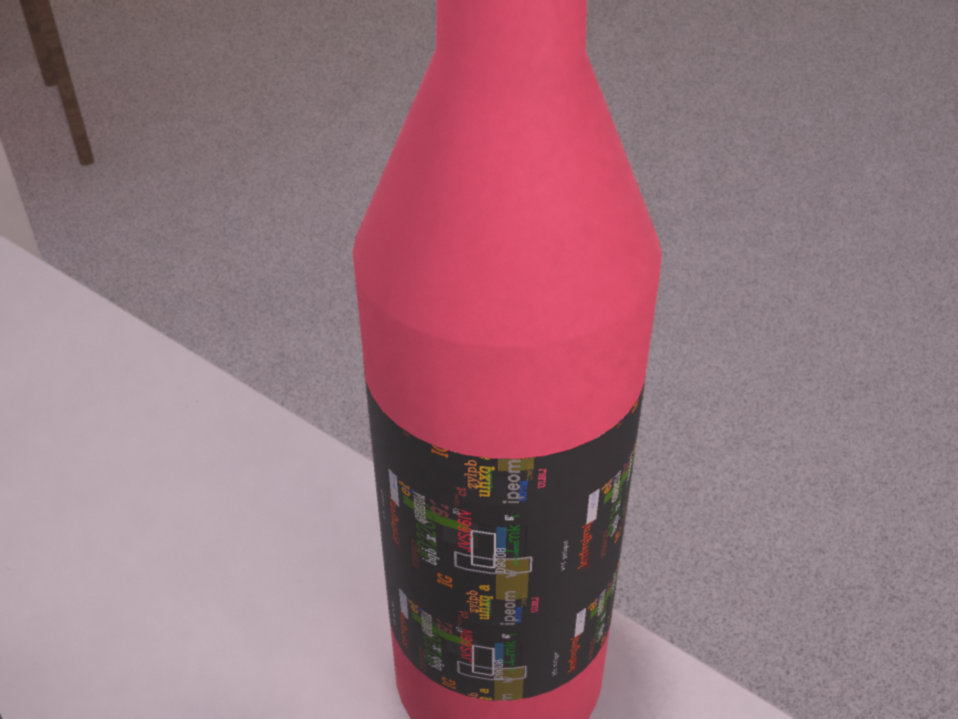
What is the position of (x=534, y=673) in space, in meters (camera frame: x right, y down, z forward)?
(0.017, 0.096, 0.314)

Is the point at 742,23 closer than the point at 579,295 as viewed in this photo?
No

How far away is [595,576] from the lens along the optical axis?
0.298m

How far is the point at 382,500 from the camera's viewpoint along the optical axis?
0.293 m

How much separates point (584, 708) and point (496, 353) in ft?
0.574

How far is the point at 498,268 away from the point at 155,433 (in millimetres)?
293

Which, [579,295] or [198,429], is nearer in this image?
[579,295]

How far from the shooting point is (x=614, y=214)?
0.227m

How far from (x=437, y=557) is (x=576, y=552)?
0.125 ft

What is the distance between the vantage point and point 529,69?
0.207m

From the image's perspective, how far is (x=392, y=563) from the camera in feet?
1.007

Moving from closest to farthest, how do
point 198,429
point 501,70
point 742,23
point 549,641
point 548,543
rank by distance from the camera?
point 501,70 → point 548,543 → point 549,641 → point 198,429 → point 742,23

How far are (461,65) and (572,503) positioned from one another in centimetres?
11.6

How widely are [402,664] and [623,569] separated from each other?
97.8cm

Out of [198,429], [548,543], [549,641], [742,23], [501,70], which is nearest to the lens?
[501,70]

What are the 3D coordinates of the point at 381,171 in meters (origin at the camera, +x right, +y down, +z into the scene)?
(-0.189, -0.366, 2.000)

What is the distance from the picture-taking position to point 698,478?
1398mm

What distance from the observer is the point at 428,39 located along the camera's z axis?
2.451 metres

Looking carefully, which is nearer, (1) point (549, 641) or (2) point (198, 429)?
(1) point (549, 641)

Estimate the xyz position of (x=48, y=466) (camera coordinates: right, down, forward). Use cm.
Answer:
(-18.9, 4.7, 45.1)

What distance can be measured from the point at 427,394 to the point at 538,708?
138 millimetres

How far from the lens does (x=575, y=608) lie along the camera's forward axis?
0.986ft

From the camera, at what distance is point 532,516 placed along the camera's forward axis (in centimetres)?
26.5
